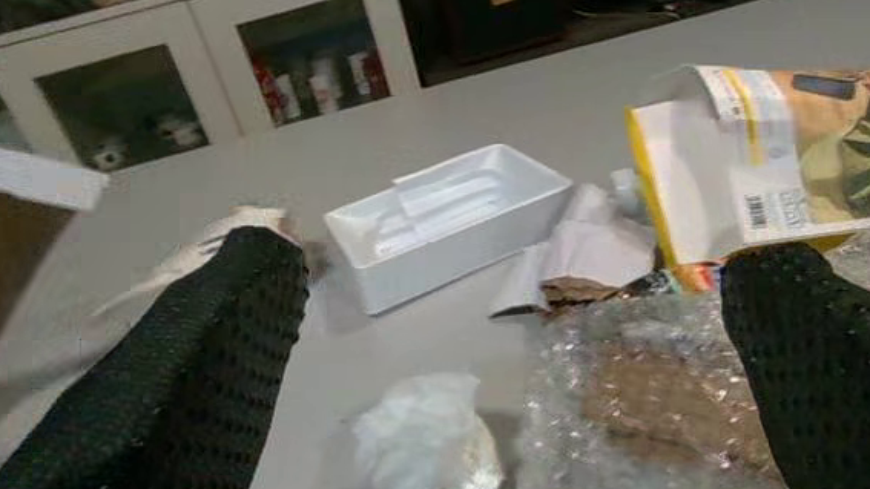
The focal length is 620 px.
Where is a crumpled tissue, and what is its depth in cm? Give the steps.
Pixel: (428, 445)
Opposite edges: (358, 469), (494, 435)
Apparent span = sqrt((494 - 358)^2 + (469 - 435)^2) = 140 px
Physical span ≈ 5.0 cm
Distance = focal length * physical span / apparent span = 620 * 5.0 / 140 = 22.1 cm
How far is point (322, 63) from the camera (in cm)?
112.0
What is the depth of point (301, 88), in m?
1.134
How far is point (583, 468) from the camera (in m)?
0.207
